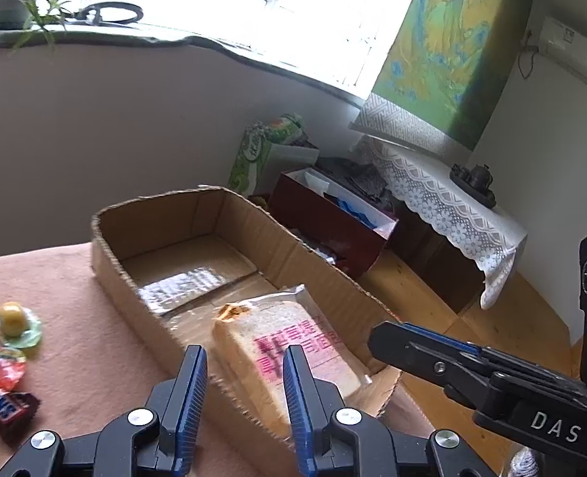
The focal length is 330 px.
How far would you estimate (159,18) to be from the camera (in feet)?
3.729

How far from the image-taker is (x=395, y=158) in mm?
1149

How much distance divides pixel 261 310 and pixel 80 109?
59.9 cm

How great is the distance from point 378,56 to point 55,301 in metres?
2.258

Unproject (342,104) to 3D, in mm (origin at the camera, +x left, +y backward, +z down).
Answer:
(-176, -1054, -458)

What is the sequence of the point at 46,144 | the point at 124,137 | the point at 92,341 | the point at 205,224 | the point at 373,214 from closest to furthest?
1. the point at 92,341
2. the point at 205,224
3. the point at 46,144
4. the point at 124,137
5. the point at 373,214

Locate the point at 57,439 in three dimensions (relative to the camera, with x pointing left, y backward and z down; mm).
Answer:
(54, -51, 46)

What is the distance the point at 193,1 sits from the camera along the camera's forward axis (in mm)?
1177

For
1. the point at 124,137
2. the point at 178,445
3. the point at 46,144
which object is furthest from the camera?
the point at 124,137

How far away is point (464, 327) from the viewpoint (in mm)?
986

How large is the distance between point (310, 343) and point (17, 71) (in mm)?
674

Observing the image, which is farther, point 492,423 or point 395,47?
point 395,47

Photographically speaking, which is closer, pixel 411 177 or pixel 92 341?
pixel 92 341

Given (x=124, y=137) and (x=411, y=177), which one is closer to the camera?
(x=124, y=137)

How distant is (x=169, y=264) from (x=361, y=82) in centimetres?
211.9

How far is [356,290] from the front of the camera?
0.995 feet

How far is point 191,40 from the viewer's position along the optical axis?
61.8cm

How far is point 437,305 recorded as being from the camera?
102.0cm

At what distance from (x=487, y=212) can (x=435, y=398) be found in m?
0.737

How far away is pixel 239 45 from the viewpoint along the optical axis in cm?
142.9

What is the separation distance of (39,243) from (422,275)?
1435 mm

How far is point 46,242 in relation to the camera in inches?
25.52

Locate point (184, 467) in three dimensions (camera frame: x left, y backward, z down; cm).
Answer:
(2.5, -6.2, 5.5)
